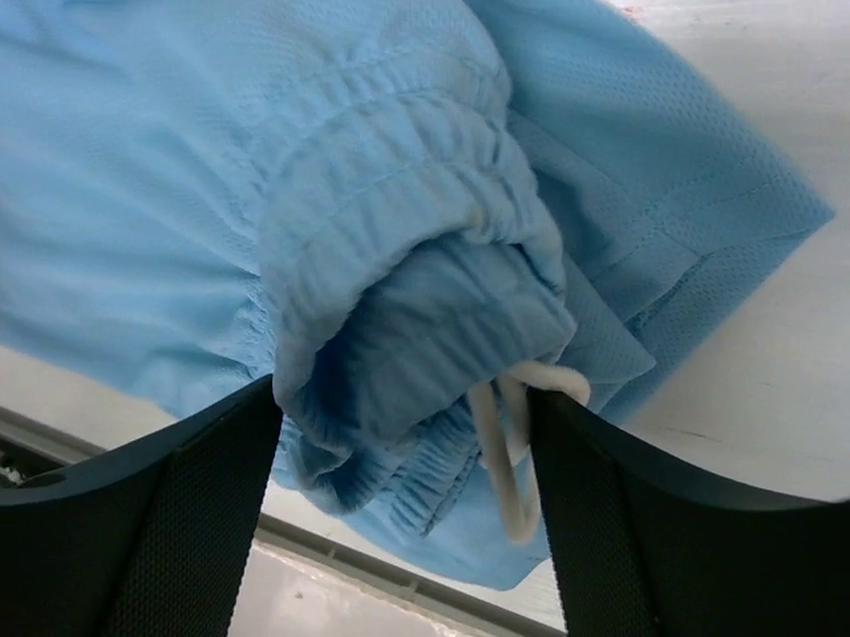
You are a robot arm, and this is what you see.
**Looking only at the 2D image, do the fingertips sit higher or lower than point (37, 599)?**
higher

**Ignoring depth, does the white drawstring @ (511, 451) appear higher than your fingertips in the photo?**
no

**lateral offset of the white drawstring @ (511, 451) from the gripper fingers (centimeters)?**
right by 2.9

